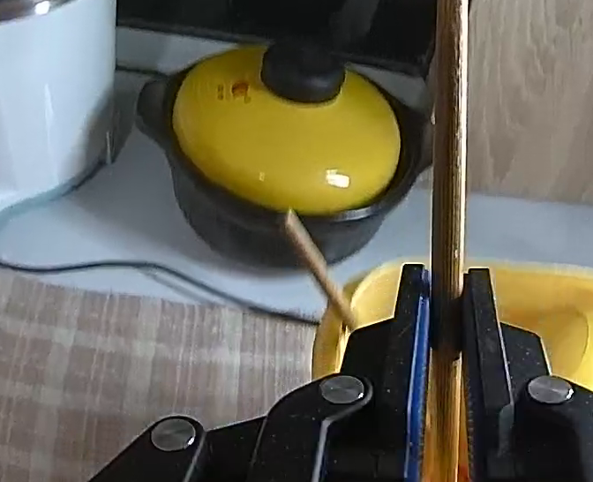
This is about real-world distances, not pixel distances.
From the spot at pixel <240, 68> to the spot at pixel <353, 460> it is 0.274 m.
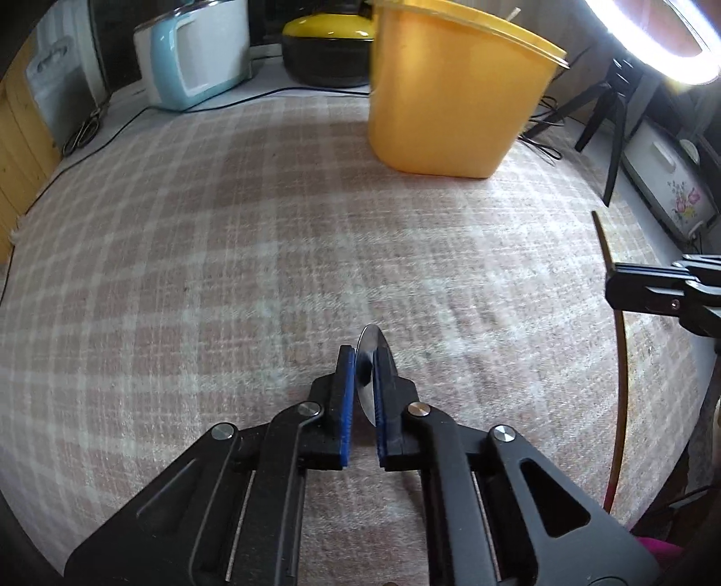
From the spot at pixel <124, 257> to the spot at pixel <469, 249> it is 0.249 m.
